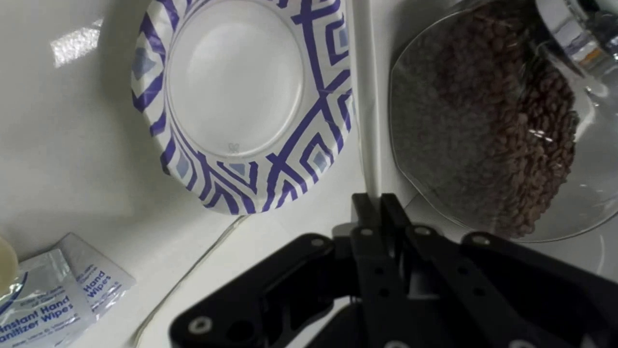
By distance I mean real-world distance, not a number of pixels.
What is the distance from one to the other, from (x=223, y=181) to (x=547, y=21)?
233 millimetres

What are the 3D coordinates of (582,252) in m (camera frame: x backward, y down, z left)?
(-0.382, 0.081, -0.291)

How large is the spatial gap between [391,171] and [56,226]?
29.7 centimetres

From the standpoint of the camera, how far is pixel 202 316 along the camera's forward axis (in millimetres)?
87

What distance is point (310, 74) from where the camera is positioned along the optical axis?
25.0 centimetres

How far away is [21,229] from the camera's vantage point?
16.6 centimetres

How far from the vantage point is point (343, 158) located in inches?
12.27

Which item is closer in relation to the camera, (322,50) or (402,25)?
(322,50)

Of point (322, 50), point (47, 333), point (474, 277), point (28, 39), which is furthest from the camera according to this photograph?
point (322, 50)

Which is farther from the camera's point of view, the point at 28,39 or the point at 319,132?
the point at 319,132

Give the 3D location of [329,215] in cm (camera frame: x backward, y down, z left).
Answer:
(-32.1, 3.5, -1.6)

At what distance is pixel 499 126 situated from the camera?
0.276 metres

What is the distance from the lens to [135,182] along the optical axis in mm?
196

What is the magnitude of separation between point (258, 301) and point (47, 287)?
0.149 metres

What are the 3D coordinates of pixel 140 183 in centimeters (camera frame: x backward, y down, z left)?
(-19.8, 0.4, 9.6)

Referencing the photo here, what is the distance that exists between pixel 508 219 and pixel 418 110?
123mm

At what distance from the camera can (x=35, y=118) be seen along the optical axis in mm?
157

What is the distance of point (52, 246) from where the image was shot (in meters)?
0.177

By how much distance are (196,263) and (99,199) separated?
7.8 cm

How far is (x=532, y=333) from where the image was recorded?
0.074 metres

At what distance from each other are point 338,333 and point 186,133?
15.9 cm

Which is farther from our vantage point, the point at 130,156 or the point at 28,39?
the point at 130,156

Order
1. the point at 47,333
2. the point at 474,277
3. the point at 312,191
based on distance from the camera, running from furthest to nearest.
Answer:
1. the point at 312,191
2. the point at 47,333
3. the point at 474,277
